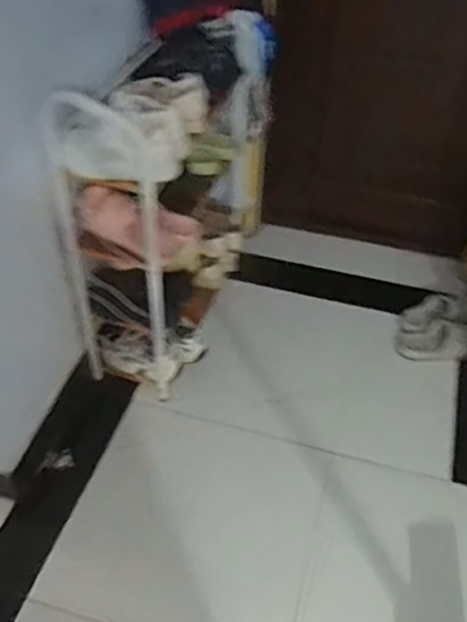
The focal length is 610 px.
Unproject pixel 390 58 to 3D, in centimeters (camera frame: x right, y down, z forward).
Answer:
(52.1, -83.4, 207.3)

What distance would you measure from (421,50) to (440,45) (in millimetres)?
57

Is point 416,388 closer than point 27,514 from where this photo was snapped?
No

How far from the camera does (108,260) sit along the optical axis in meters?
1.591

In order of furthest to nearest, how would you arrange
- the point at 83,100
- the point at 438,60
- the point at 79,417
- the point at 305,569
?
the point at 438,60 → the point at 79,417 → the point at 305,569 → the point at 83,100

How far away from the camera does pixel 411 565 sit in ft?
4.930

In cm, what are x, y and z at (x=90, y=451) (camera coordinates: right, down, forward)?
(-38.1, 37.7, 161.7)

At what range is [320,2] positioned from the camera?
195.2 centimetres

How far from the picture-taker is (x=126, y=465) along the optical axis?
1.589m

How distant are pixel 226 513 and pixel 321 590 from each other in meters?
0.303

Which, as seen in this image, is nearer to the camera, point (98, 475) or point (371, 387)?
point (98, 475)

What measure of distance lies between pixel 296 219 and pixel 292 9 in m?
0.749

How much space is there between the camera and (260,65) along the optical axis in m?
1.670

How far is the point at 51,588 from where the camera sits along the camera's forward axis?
138.6 cm

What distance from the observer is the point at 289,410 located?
69.31 inches

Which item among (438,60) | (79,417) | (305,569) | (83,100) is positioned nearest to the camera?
(83,100)

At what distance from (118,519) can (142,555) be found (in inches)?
4.30

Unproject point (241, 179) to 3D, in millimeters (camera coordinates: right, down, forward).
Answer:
(27, -442, 2097)

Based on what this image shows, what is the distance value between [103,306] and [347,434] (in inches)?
30.57

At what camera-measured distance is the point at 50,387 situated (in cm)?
162.4

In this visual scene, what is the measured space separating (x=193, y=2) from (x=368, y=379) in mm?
1118

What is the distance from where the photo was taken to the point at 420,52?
6.736 ft

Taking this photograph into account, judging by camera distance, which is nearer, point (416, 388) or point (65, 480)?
point (65, 480)
